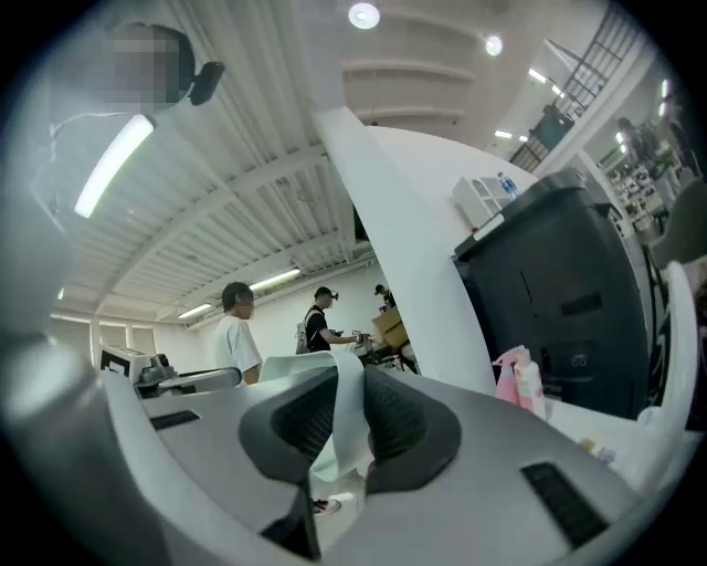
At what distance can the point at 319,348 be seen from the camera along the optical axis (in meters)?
1.723

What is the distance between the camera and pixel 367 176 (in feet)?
2.353

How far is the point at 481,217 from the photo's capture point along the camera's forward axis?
1.439 meters

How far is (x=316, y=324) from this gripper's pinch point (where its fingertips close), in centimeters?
170.5

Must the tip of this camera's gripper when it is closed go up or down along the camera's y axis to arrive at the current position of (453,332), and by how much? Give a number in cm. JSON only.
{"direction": "down", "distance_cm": 12.4}

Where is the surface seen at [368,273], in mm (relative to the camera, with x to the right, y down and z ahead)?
(366, -269, 4292)

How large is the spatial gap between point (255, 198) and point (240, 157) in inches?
21.56

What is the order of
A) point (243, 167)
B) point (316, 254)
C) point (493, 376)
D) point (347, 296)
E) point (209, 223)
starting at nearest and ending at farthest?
point (493, 376) → point (243, 167) → point (209, 223) → point (316, 254) → point (347, 296)

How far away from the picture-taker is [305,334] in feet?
5.717

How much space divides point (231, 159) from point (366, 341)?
2327mm

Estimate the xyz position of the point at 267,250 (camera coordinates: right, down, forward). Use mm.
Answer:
(-1552, -604, 2771)

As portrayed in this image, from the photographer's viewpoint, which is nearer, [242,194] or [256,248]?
[242,194]

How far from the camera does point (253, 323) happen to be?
3947mm

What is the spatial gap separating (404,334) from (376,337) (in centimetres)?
37.7

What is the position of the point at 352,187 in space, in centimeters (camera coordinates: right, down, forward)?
(-0.7, -49.3, 78.1)

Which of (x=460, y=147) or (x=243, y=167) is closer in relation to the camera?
(x=243, y=167)

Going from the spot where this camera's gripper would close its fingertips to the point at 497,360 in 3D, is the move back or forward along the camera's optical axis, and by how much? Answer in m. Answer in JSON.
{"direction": "forward", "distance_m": 0.224}

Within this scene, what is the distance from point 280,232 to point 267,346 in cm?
294.6

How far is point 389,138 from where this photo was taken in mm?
1934

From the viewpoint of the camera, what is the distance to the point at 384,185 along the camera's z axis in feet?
2.298

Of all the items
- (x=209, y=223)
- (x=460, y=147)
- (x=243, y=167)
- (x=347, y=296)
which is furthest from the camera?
(x=347, y=296)

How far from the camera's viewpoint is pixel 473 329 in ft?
1.781

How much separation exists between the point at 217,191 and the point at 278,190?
0.690 m

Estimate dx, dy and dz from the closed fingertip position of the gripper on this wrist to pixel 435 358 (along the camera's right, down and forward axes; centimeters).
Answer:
(29.7, 21.3, 42.4)

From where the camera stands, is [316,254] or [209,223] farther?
[316,254]

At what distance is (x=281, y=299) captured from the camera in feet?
13.416

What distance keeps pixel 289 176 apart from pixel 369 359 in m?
2.168
